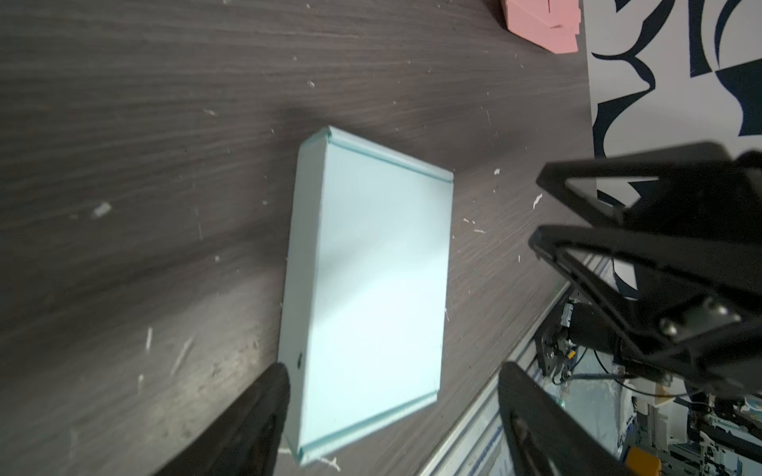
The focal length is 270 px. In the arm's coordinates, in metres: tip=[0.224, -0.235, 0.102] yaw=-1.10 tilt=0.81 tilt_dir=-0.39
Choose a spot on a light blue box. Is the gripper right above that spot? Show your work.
Light blue box: pixel (369, 242)
Spot straight below the gripper: (324, 338)
Offset right in the image ~ 0.025 m
Offset up in the image ~ 0.045 m
Image right, in the arm's axes = (cos(yaw), sin(yaw)) = (cos(-1.10), sin(-1.10)) = (0.454, -0.891)
Image up, in the arm's axes = (-sin(yaw), cos(yaw)) = (0.891, 0.454)
Move = offset right * image right + offset up * image up = 0.025 * (0.454, -0.891) + 0.045 * (0.891, 0.454) = (0.051, -0.002) m
New position = tip + move = (0.224, -0.235) + (0.051, -0.002) = (0.275, -0.237) m
Length of the move = sqrt(0.051**2 + (-0.002)**2) = 0.051 m
Lined up (within 0.02 m)? 0.051 >= 0.02, so no
